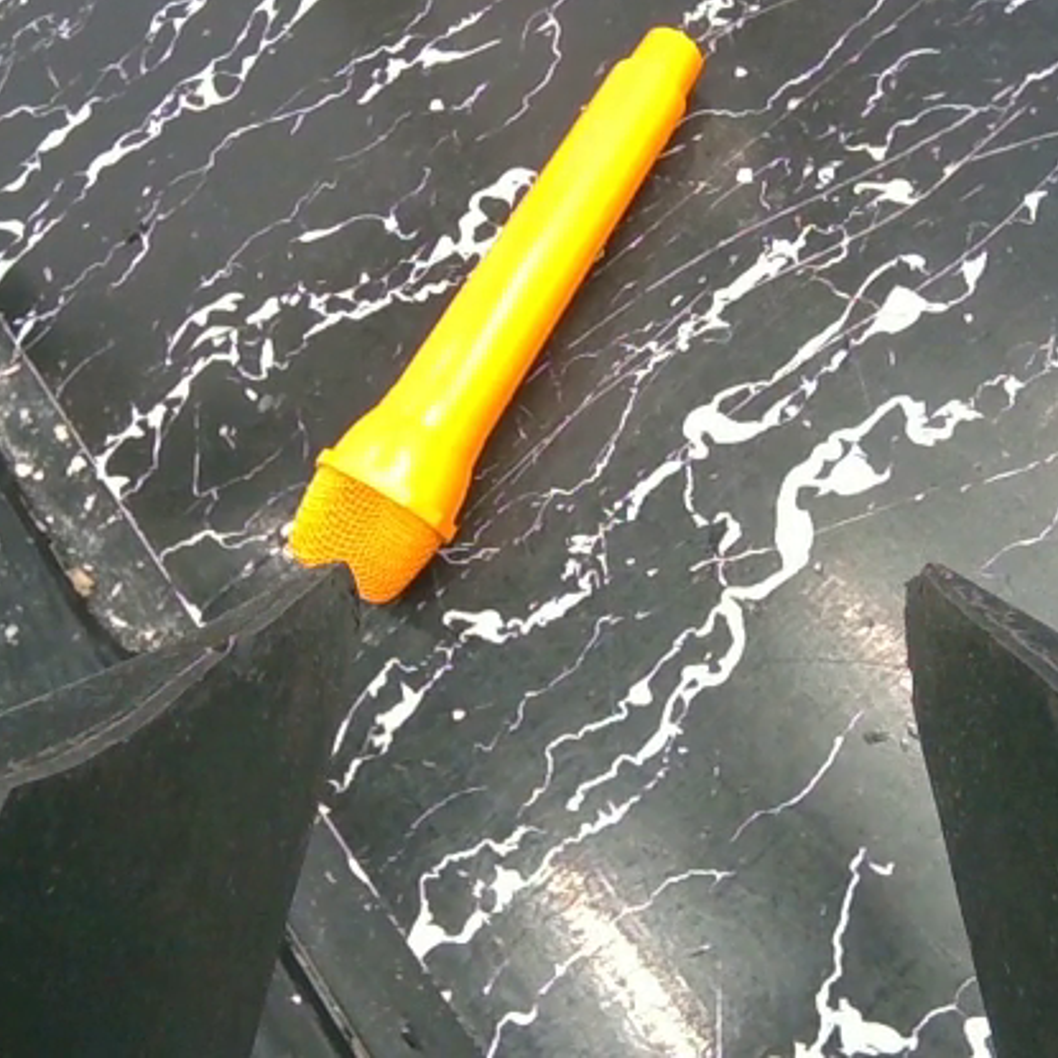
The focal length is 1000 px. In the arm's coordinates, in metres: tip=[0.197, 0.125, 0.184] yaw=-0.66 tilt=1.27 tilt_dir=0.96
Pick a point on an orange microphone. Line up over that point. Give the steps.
Orange microphone: at (383, 503)
Where the gripper would land: (731, 736)
Offset right in the picture ≈ -0.099 m
Offset up in the picture ≈ 0.065 m
Picture right, in the arm's axes = (cos(yaw), sin(yaw)) = (cos(-0.66), sin(-0.66)) = (0.790, -0.613)
Picture up, in the arm's axes = (-sin(yaw), cos(yaw)) = (0.613, 0.790)
Move = offset right * picture right + offset up * picture up = -0.099 * (0.790, -0.613) + 0.065 * (0.613, 0.790) = (-0.038, 0.112) m
Goal = tip + move = (0.197, 0.125) + (-0.038, 0.112) = (0.159, 0.237) m
Distance to move = sqrt((-0.038)^2 + 0.112^2) = 0.118 m
Already lined up (within 0.02 m)? 0.118 >= 0.02, so no
